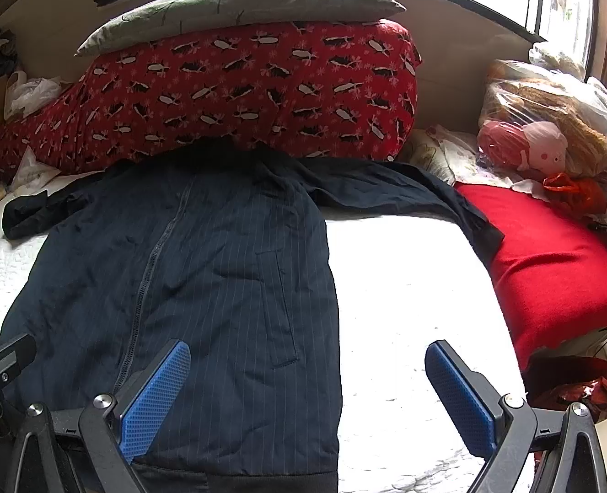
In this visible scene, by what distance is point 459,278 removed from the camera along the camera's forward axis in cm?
37.2

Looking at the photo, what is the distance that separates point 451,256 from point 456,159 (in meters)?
0.46

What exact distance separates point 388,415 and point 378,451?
0.04 metres

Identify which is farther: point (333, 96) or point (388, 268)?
point (333, 96)

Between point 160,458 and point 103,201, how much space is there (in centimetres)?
44.0

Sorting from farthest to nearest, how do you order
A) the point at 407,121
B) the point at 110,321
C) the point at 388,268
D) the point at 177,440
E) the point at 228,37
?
the point at 407,121 → the point at 228,37 → the point at 388,268 → the point at 110,321 → the point at 177,440

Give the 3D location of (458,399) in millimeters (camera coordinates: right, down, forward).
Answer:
(54, 52, 76)

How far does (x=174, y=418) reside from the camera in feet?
0.69

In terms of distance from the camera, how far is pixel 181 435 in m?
0.20

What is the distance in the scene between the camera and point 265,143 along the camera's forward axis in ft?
2.14

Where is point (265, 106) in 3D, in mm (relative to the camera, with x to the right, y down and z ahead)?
(-88, -331, 601)

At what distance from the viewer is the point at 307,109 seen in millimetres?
612

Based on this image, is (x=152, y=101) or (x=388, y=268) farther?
(x=152, y=101)

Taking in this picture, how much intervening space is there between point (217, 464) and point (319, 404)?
0.11m

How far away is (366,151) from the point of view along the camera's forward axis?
690 mm

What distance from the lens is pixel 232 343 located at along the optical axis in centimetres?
27.7

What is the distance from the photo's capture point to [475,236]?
526mm
